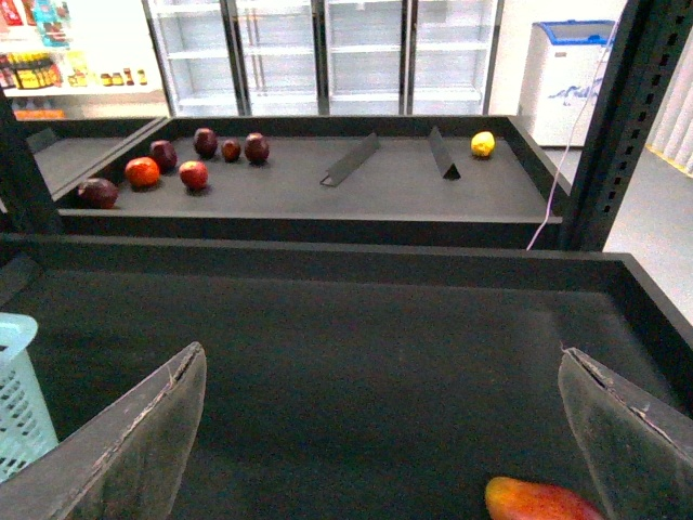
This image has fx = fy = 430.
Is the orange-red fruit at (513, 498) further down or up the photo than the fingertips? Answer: down
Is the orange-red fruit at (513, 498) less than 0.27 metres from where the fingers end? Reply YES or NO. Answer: NO
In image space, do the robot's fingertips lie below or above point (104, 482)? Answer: above
